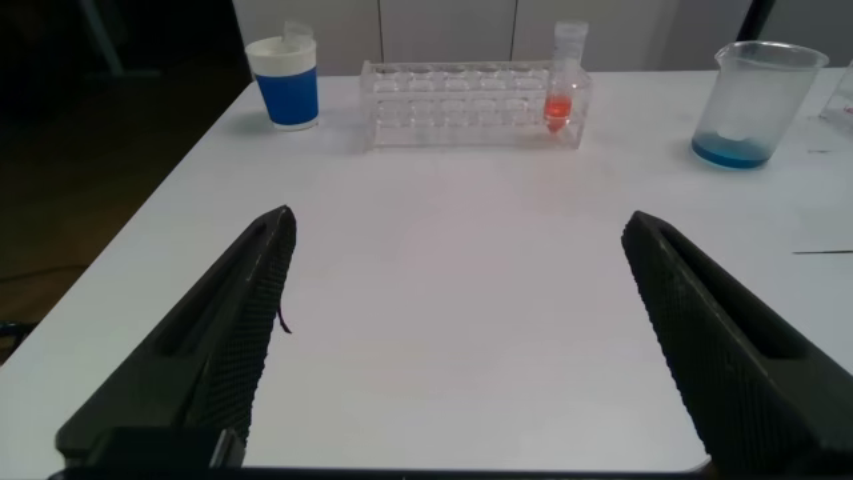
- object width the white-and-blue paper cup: 65 millimetres
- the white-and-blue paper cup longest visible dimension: 109 millimetres
